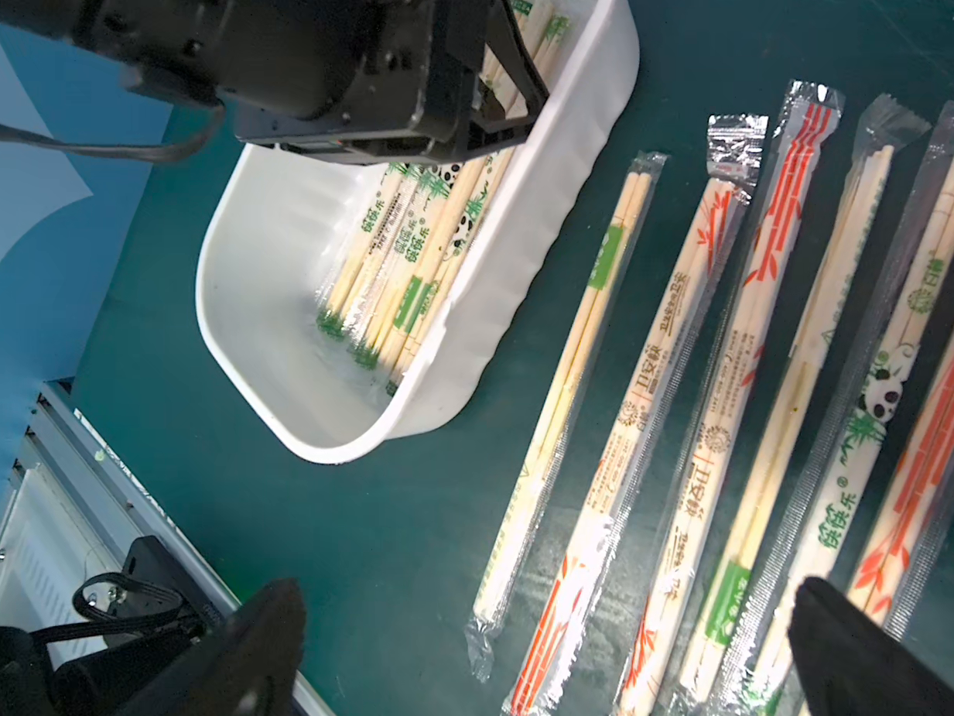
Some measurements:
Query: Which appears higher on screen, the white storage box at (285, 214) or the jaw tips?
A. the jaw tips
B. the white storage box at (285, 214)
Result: B.
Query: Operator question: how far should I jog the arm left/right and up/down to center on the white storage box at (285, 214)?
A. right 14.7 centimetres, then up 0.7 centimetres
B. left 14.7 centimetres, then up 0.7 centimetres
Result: B.
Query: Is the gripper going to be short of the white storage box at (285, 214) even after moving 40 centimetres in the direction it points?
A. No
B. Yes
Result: A.
